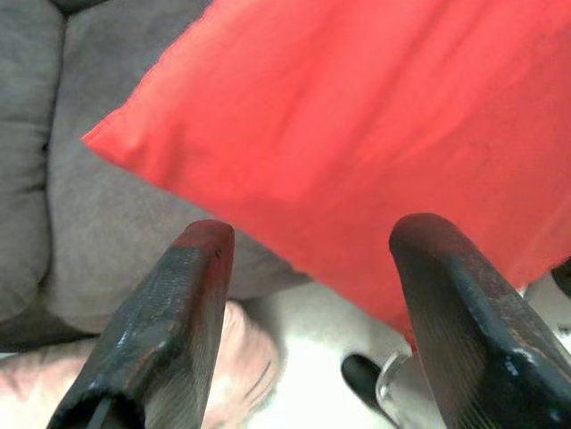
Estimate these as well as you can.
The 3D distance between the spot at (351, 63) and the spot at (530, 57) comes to 0.10 m.
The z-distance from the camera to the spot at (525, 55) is 0.19 m.
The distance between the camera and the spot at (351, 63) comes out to 0.19 m.
